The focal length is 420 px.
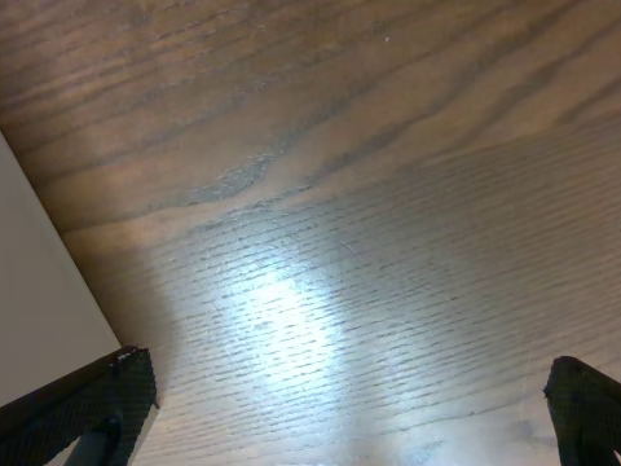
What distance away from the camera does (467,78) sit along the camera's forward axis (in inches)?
7.34

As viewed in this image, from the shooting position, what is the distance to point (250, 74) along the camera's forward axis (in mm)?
193

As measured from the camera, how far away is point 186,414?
0.269m

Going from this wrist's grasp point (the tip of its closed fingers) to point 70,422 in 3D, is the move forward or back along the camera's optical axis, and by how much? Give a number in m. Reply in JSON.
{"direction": "back", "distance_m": 0.020}

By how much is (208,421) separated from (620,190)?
0.889 feet

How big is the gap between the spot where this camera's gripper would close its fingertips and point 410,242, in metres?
0.135

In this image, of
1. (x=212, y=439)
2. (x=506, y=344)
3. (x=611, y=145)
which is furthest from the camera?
(x=212, y=439)

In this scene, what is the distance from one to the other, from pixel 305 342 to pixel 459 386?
0.323 ft

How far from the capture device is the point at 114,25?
190 mm

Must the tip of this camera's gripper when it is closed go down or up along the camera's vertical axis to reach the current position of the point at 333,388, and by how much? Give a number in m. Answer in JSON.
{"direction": "down", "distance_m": 0.060}

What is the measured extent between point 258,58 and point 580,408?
177 millimetres

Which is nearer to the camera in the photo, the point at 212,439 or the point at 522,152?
the point at 522,152

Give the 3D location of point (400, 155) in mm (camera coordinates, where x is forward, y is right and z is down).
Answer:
(202, 44, -38)

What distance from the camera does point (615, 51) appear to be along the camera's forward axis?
177 mm

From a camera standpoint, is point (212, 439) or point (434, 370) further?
point (212, 439)

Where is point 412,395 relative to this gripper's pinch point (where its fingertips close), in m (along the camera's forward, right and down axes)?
(0.159, 0.054, 0.065)

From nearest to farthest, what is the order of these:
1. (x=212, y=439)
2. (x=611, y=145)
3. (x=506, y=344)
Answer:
(x=611, y=145) → (x=506, y=344) → (x=212, y=439)

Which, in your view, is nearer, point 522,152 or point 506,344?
point 522,152

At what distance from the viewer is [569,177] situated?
19.9 centimetres

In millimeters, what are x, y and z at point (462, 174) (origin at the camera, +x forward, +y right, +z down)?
(203, 76, -29)

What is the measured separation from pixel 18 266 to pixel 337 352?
6.44 inches

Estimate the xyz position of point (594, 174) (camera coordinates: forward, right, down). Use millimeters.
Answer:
(198, 142, -30)

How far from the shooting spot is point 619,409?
67 millimetres

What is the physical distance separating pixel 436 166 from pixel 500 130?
0.034 meters

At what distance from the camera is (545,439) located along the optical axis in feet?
0.852

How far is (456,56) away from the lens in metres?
0.184

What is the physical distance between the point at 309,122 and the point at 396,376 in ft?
0.511
